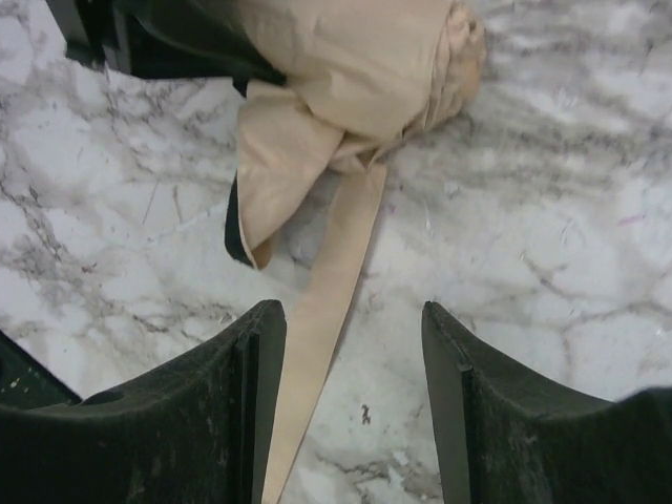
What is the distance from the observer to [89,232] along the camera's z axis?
33.1 cm

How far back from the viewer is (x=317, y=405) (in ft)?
0.793

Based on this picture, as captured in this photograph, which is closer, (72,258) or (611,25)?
(611,25)

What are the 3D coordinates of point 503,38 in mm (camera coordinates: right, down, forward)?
(86, -110, 228)

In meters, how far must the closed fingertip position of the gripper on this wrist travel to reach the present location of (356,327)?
0.092

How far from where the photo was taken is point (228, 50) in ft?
0.709

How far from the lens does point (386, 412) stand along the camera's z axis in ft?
0.741

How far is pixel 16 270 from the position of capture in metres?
0.357

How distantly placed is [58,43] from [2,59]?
67 mm

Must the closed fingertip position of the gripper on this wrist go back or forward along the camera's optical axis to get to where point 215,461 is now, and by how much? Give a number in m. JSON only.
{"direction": "back", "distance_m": 0.063}

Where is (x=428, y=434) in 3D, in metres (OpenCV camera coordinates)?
(0.045, 0.088, 0.216)

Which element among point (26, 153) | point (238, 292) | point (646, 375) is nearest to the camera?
point (646, 375)

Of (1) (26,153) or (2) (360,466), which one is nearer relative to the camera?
(2) (360,466)

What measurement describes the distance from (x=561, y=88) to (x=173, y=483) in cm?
22.7

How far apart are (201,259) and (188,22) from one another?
141 mm

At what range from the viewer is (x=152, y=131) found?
1.047 feet

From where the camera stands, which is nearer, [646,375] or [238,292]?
[646,375]

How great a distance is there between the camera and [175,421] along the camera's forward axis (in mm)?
69

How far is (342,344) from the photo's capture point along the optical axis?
24.1 centimetres

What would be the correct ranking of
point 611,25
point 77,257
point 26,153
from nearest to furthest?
point 611,25, point 77,257, point 26,153

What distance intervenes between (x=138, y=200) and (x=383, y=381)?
0.205 meters

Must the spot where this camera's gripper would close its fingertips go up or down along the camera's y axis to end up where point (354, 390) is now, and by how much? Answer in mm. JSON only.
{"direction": "down", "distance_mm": 52}

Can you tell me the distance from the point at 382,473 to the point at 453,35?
0.205 metres

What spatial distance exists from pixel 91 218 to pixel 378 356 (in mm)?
230

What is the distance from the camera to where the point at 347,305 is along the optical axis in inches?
9.49

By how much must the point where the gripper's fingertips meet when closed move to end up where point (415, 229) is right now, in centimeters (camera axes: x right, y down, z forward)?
(3.6, -3.1, 8.4)

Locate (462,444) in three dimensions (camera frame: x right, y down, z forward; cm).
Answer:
(2.4, 3.6, 8.3)
